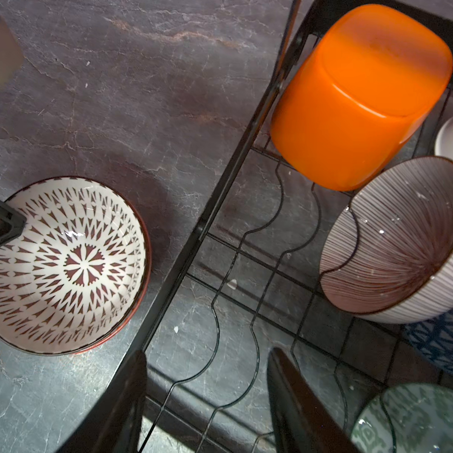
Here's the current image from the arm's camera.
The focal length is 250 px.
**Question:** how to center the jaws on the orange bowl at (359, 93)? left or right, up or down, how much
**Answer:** right: 99mm, then up: 84mm

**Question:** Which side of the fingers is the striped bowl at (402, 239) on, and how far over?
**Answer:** right: 158mm

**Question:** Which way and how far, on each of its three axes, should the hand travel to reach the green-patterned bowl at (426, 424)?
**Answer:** right: 159mm, then down: 114mm, then forward: 41mm

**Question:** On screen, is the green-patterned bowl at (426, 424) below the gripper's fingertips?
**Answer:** yes

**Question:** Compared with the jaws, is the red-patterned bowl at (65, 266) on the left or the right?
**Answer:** left

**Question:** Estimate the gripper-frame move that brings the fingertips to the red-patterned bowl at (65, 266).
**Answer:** left: 117mm, then down: 38mm, then forward: 111mm

